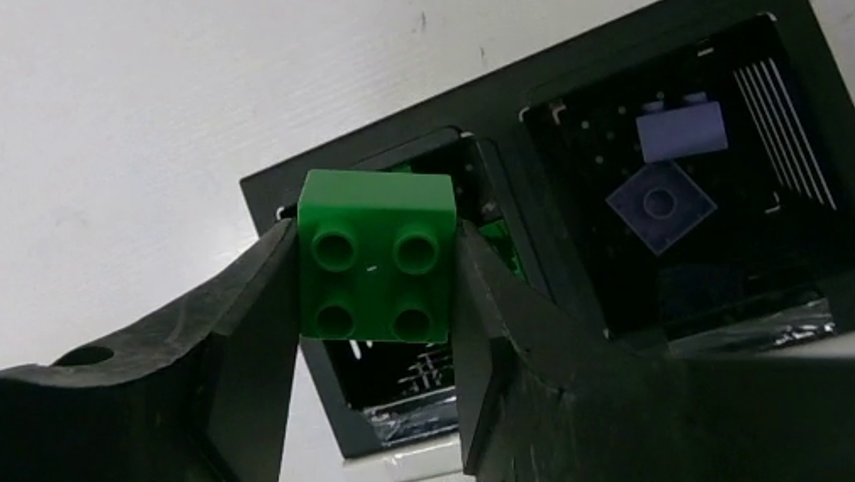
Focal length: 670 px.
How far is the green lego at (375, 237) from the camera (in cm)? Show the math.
Real size: about 3.7 cm
Opposite edges: (372, 339), (378, 173)
Size in pixels = sqrt((378 - 372)^2 + (339 - 173)^2) = 166 px
Depth = focal length * real size / size in pixels = 670 * 3.7 / 166 = 14.9 cm
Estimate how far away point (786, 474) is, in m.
0.03
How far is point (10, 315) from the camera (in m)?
0.44
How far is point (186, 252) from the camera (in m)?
0.40
